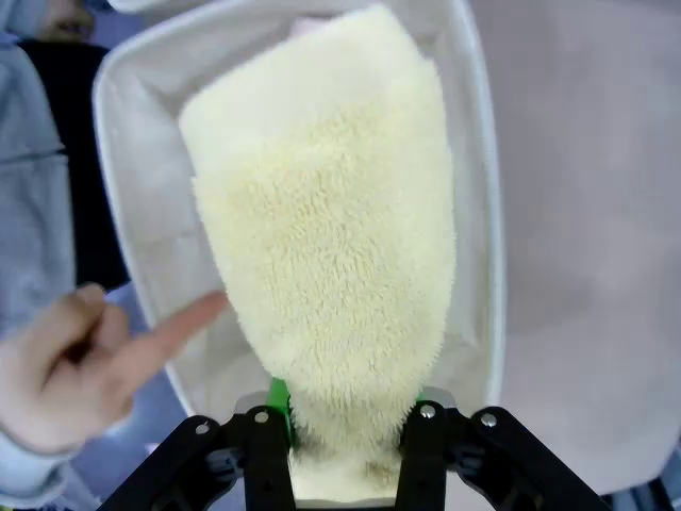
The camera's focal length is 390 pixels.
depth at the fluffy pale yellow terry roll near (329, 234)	0.09 m
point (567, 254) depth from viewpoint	0.30 m
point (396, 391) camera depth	0.11 m
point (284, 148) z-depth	0.09 m
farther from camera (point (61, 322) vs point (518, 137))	Point (518, 137)
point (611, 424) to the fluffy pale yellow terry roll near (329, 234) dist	0.46 m
